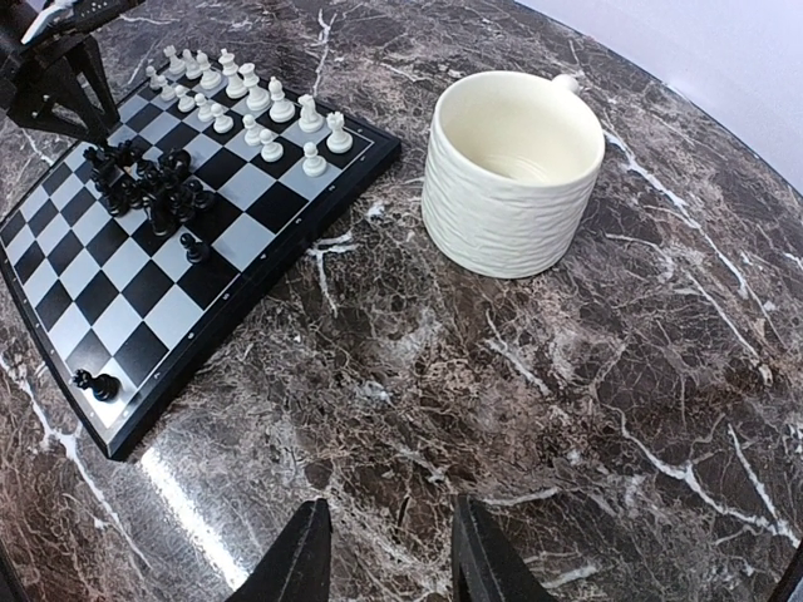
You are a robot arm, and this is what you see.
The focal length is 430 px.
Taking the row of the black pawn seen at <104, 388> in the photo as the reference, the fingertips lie below it.
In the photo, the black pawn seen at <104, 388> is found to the left of the gripper.
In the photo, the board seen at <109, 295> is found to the left of the gripper.
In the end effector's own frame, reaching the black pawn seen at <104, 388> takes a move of 171 mm to the left, 52 mm down and 109 mm forward.
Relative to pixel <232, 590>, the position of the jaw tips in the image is higher.
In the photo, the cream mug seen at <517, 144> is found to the right of the gripper.
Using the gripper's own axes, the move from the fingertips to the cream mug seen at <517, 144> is 79 mm to the right, 68 mm up and 207 mm forward.
